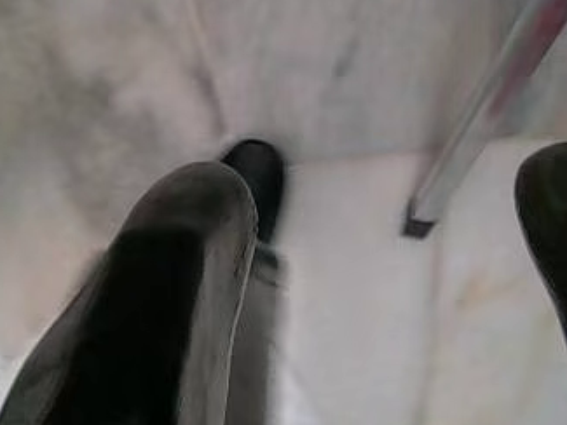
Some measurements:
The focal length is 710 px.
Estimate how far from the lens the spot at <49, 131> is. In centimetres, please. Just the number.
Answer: 63.1
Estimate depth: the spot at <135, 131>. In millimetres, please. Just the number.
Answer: 630
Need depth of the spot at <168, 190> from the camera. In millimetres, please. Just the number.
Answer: 92
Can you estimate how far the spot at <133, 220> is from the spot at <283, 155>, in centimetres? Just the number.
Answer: 55.3
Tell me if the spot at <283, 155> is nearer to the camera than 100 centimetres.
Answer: yes
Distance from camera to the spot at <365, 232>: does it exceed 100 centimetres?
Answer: no
